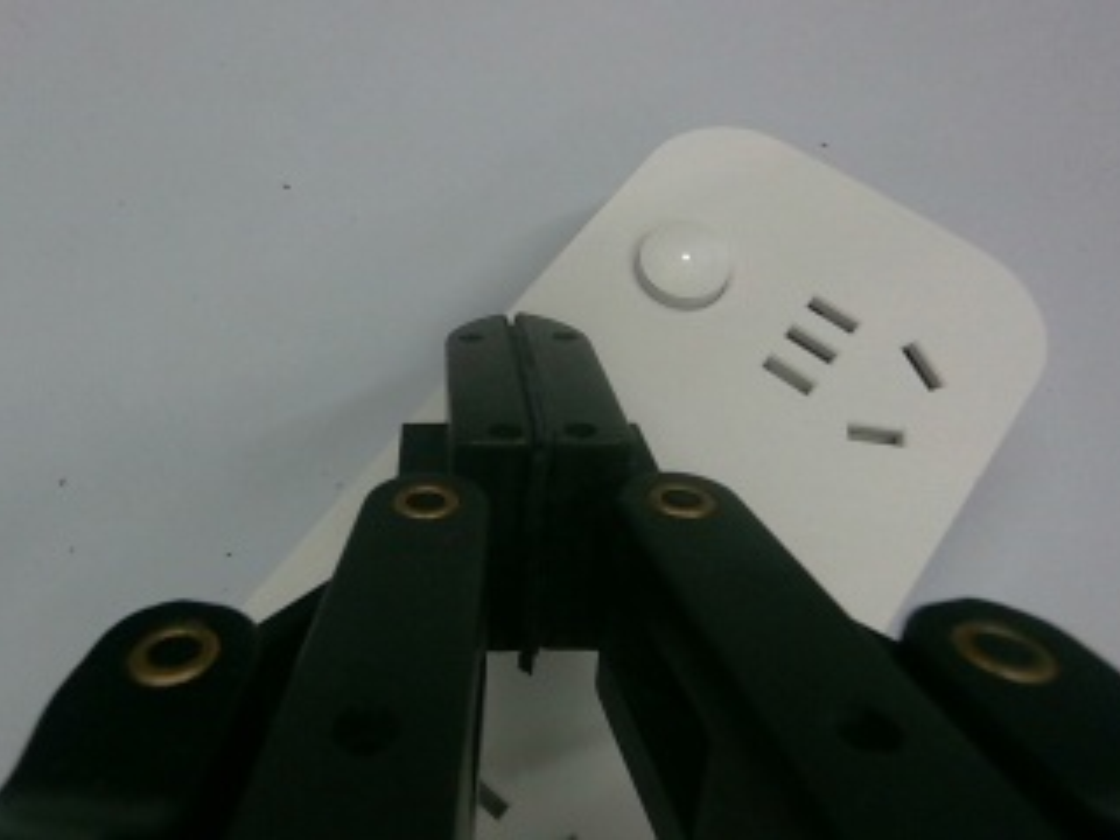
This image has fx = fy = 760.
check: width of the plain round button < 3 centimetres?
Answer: yes
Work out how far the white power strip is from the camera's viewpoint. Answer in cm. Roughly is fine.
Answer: 11
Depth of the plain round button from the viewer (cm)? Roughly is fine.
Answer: 12
